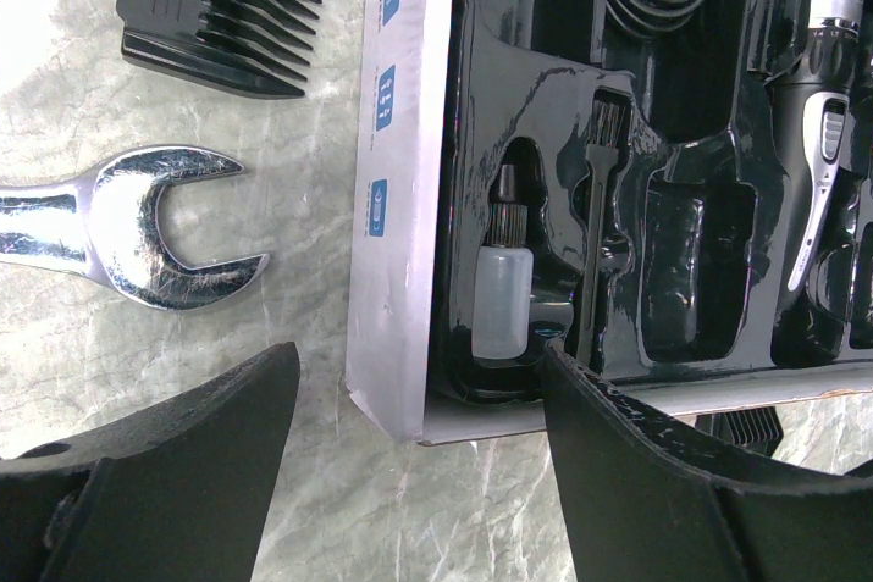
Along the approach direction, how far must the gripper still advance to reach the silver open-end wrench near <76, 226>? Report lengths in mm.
21 mm
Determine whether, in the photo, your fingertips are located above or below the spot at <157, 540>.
above
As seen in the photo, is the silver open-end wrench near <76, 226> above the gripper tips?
yes
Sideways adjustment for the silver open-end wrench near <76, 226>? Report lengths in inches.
3.6 in to the left
